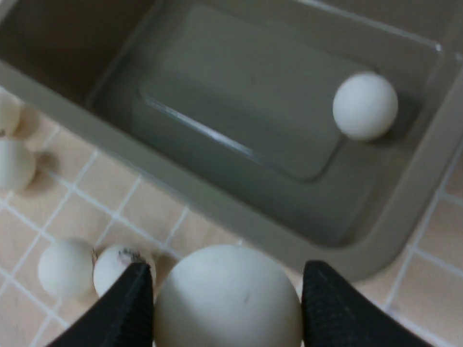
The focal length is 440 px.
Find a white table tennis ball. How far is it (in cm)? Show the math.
Location: (365, 104)
Endpoints: (365, 72), (365, 140)
Size in pixels = 140 - 72 = 68 px
Physical size: about 4.3 cm
Distance = focal length * physical size / size in pixels = 440 * 4.3 / 68 = 27.8 cm
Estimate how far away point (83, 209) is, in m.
0.33
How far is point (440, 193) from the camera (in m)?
0.27
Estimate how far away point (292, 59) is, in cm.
33.1
